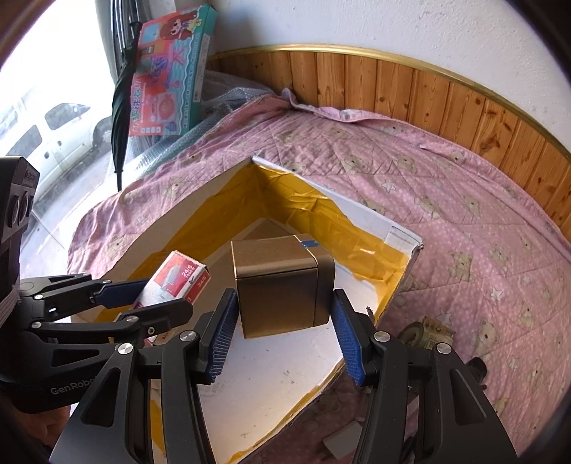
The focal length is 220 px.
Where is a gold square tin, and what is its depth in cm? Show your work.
Position in the image: (282, 282)
Edges: (237, 290), (333, 278)
Span in the image = sqrt((333 - 237)**2 + (290 - 278)**2) = 97 px
Actual span ~ 4.9 cm
Depth = focal length * actual span / span in the image = 220 * 4.9 / 97 = 11.1 cm
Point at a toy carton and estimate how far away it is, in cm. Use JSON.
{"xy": [171, 71], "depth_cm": 49.1}
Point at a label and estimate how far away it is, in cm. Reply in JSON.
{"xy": [427, 334], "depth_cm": 18.8}
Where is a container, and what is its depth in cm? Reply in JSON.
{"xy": [357, 211], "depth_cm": 20.0}
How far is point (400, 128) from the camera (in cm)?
45.1
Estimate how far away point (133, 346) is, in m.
0.06
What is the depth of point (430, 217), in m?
0.32
